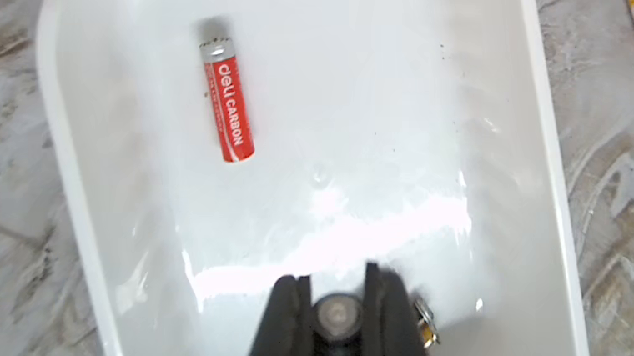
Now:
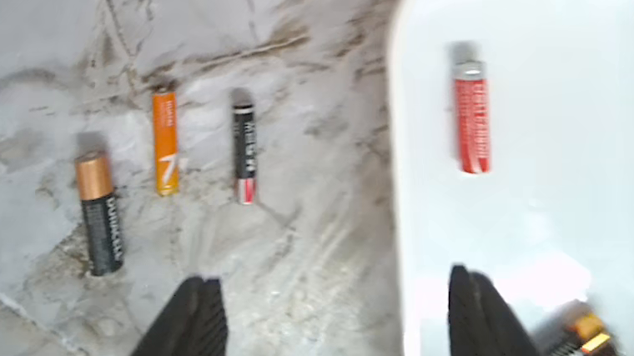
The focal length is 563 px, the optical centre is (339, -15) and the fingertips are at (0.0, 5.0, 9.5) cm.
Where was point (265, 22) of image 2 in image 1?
out of view
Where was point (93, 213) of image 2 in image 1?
out of view
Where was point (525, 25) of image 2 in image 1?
out of view
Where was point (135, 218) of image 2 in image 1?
out of view
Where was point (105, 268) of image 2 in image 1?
out of view
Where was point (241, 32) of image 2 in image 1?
out of view
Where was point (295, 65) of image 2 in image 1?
[19, 74]
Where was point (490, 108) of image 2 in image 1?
[244, 88]
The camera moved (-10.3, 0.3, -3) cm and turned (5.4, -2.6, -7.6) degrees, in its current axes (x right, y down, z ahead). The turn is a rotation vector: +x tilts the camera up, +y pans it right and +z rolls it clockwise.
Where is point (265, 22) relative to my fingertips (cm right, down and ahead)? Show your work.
In image 1: out of view, so can't triangulate
Depth: about 25.8 cm
Right of the camera = (x - centre x) * depth / focal length = (265 - 339) * 25.8 / 563 = -3.4 cm
Down from the camera = (y - centre y) * depth / focal length = (22 - (-15)) * 25.8 / 563 = 1.7 cm
From the fingertips = (right, down, depth) - fingertips = (-3.4, 1.7, 25.8) - (0.0, 5.0, 9.5) = (-3.4, -3.3, 16.3) cm
Would the fingertips close on that exact spot? no
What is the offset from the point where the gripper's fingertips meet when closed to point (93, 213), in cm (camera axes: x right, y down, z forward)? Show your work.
In image 1: out of view, so can't triangulate
Depth: about 24.0 cm
Right of the camera: about -10.5 cm
Down from the camera: about 9.1 cm
From the fingertips = (right, down, depth) - fingertips = (-10.5, 9.1, 24.0) - (0.0, 5.0, 9.5) = (-10.5, 4.1, 14.5) cm
Would the fingertips close on that exact spot? no
